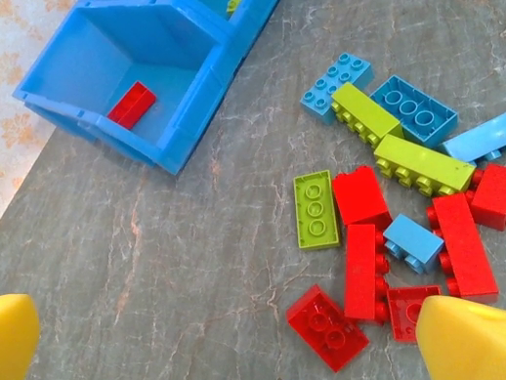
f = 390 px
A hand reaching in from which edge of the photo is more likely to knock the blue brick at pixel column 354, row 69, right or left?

right

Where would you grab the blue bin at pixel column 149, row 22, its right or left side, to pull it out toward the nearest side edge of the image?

left

